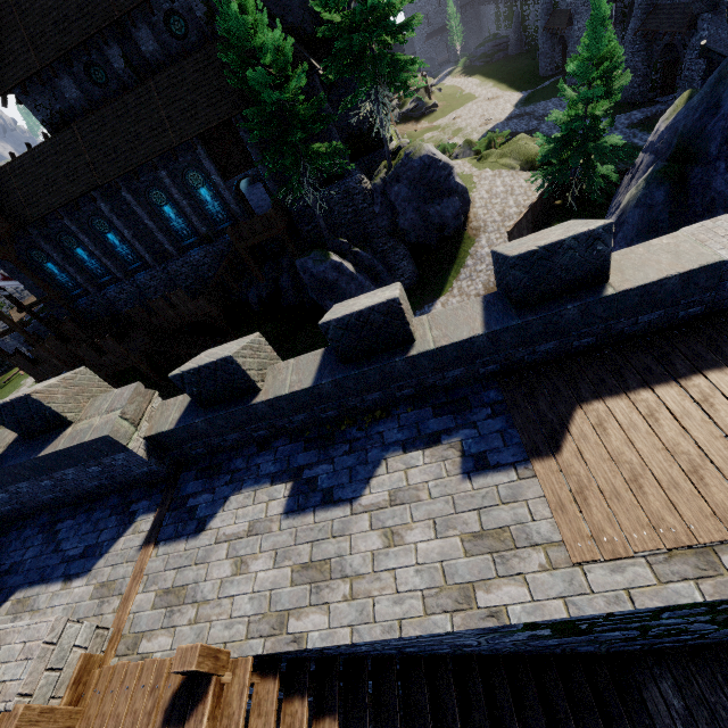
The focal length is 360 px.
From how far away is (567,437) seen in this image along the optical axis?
16.8ft

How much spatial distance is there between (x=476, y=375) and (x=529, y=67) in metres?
67.0

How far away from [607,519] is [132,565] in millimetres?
7580

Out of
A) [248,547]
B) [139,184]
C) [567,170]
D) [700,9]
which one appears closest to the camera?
[248,547]

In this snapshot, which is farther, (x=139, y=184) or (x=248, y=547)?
(x=139, y=184)

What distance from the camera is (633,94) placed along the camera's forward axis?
32.9 metres

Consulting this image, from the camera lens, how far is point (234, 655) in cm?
484

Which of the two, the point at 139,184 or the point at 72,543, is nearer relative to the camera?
the point at 72,543

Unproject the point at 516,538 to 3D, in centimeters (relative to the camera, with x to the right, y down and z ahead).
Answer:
(190, 217, 453)

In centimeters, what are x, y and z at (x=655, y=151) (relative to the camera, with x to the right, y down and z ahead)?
(1339, -973, 1670)

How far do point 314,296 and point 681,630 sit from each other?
2387cm

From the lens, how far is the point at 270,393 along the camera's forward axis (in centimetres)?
668

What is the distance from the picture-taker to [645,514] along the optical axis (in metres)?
4.20

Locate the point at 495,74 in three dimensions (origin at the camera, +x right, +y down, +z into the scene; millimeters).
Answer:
(20743, -45706, 57469)

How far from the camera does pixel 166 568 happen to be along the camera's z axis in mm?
6176

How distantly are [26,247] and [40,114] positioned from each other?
889 centimetres

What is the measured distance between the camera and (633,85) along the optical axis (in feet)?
107

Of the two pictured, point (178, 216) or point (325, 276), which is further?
point (178, 216)

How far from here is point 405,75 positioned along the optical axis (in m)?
16.8

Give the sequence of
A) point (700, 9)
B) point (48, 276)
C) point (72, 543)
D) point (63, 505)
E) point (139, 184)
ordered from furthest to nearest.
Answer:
point (48, 276)
point (139, 184)
point (700, 9)
point (63, 505)
point (72, 543)

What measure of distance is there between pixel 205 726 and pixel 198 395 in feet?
15.2

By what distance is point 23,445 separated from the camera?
7543mm

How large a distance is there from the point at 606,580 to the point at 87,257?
3438 centimetres
